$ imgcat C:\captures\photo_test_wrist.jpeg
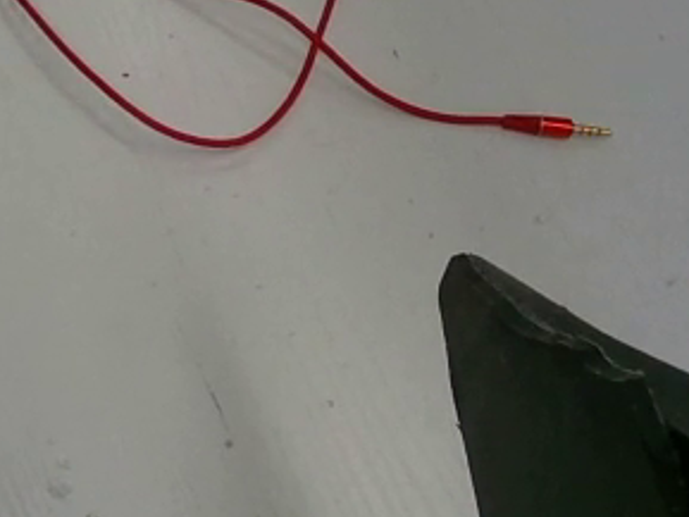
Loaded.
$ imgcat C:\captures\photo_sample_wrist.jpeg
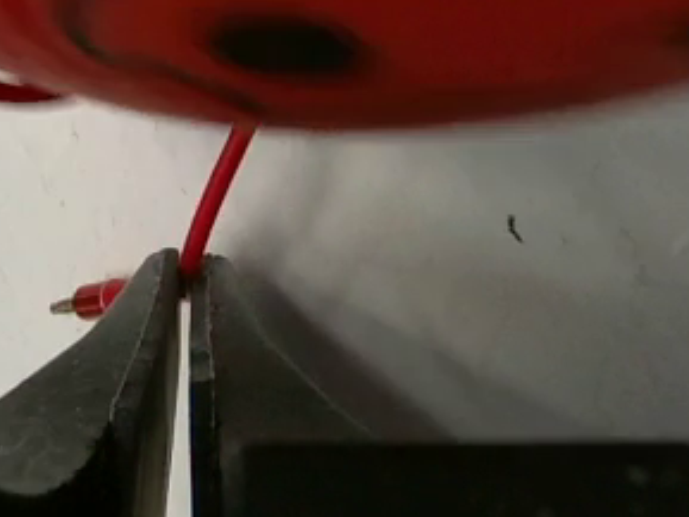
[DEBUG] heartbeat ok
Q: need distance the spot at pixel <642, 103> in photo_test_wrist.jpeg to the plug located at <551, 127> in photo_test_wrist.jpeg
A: About 37 millimeters.
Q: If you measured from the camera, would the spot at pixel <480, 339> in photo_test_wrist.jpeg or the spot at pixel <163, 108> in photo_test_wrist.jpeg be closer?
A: The spot at pixel <480, 339> in photo_test_wrist.jpeg is closest.
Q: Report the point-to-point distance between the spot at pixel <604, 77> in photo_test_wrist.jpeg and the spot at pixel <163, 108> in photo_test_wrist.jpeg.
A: That's roughly 164 millimeters.
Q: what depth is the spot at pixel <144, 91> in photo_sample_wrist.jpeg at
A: Somewhere near 86 millimeters.
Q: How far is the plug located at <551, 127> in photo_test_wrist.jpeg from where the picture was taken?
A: Roughly 342 millimeters.
